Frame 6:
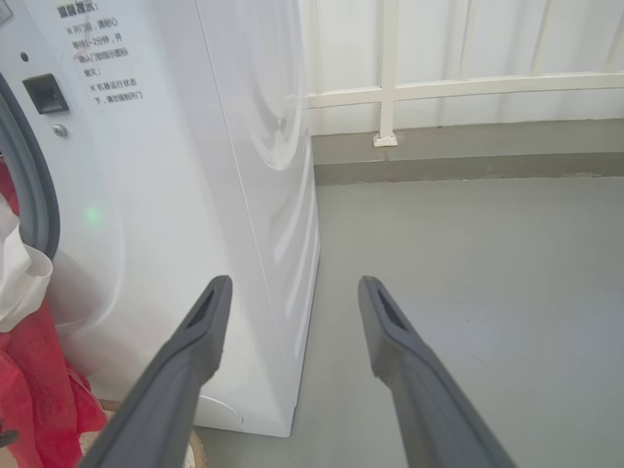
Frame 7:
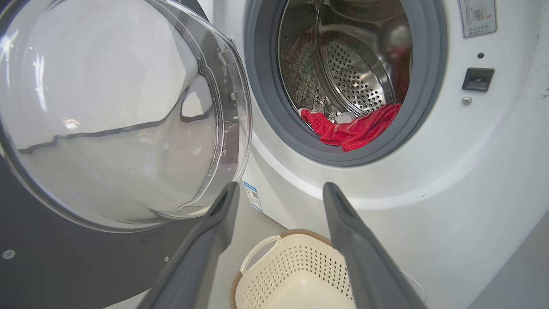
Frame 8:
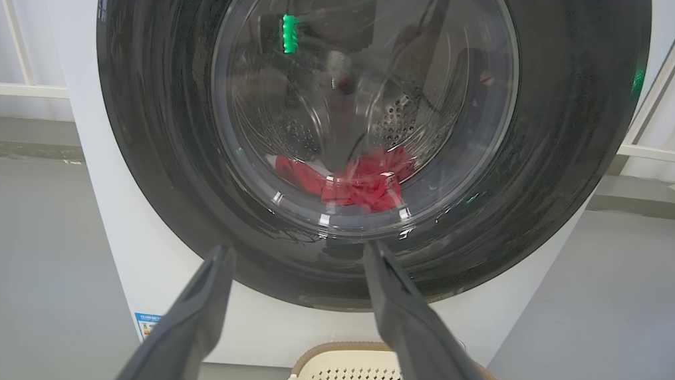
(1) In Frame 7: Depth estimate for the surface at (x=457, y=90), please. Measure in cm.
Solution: 20.9 centimetres
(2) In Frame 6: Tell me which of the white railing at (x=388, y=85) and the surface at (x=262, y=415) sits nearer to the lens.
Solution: The surface at (x=262, y=415)
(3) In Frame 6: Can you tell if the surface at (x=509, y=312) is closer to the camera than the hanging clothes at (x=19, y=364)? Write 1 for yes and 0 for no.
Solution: 0
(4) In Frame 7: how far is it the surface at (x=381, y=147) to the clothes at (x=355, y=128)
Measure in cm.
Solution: 10.5 centimetres
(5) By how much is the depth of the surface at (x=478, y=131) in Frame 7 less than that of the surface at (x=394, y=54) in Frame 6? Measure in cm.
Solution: 60.3 centimetres
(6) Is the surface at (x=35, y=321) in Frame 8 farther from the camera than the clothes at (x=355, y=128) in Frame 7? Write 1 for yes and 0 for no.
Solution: 1
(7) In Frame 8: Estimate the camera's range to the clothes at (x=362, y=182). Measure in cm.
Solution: 42.7 centimetres
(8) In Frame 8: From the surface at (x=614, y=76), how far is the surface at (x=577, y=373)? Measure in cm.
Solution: 59.2 centimetres
